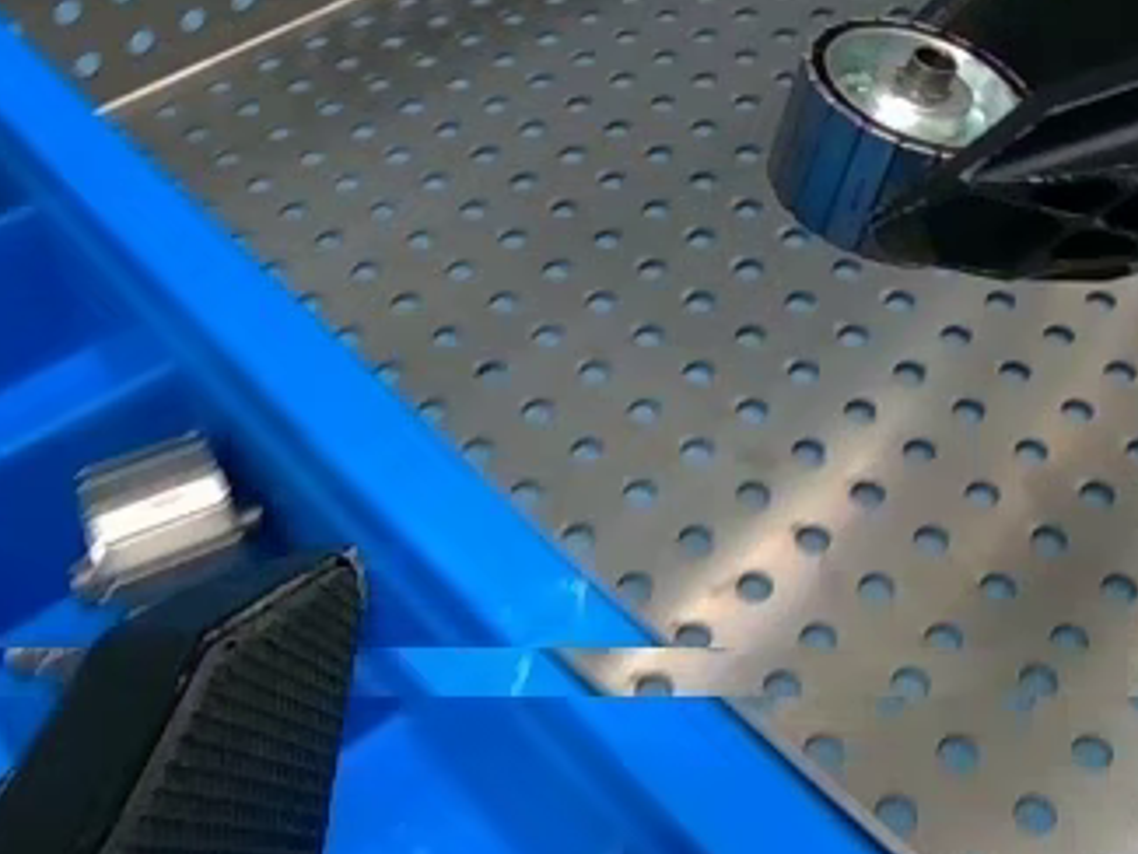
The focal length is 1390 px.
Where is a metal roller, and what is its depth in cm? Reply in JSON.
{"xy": [894, 96], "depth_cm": 17.6}
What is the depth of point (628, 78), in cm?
33.9
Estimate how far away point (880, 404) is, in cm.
26.4
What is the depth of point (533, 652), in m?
0.162
